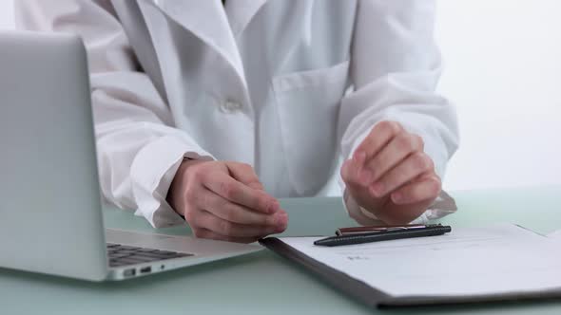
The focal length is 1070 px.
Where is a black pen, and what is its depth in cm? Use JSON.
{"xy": [384, 235], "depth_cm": 110.9}
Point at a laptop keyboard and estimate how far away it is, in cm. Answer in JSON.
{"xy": [138, 254], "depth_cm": 103.4}
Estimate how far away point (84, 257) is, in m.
0.936
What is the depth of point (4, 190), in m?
0.967
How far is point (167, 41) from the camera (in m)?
1.656
